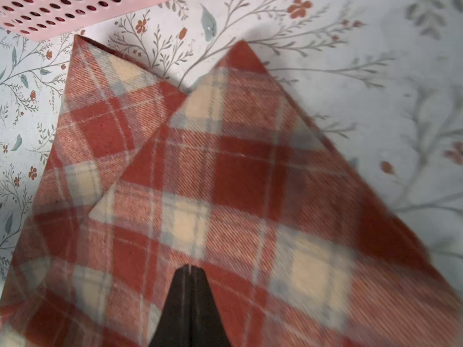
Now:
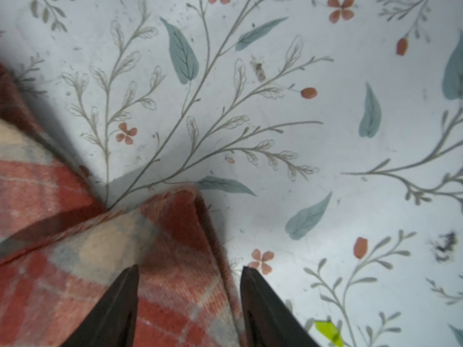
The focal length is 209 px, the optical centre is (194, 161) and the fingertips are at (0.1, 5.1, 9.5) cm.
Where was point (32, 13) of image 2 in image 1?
[406, 15]
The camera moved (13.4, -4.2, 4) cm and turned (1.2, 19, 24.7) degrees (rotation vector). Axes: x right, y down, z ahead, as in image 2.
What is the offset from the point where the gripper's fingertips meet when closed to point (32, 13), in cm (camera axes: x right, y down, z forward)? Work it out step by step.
In image 1: (406, 15)
Lens distortion: small
Without the rotation = (406, 15) rotated by (-1.2, -19, -24.7) degrees = (239, -1)
Shift in x = 239 - 32 = 207 px
Pixels from centre = 239 - 194 = 45 px
Depth = (focal length * move right - pixels from centre * move ahead) / shift = (209 * 13.4 - 45 * 4) / 207 = (2800.6 - 180) / 207 = 2620.6 / 207 = 12.7 cm
Right of the camera ≈ -9.9 cm
Down from the camera ≈ -8.4 cm
Offset = (right, down, depth) - fingertips = (-9.9, -8.4, 12.7) - (0.1, 5.1, 9.5) = (-10.0, -13.5, 3.2) cm
Between the fingers? no
